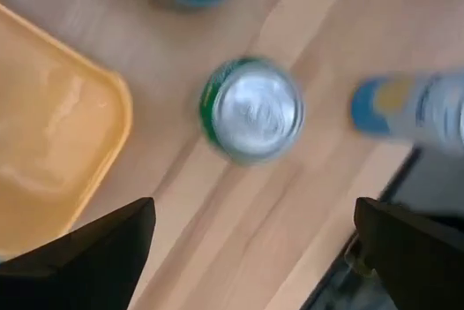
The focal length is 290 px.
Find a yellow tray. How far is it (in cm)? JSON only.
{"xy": [34, 151], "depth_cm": 24.6}
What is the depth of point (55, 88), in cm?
24.1
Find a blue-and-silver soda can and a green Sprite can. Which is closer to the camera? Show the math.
Blue-and-silver soda can: pixel (445, 110), depth ~ 20.6 cm
Green Sprite can: pixel (252, 105), depth ~ 16.0 cm
Compare the depths: 16.0 < 20.6
Closer to the camera: green Sprite can
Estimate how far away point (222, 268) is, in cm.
31.4
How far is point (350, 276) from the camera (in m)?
0.34
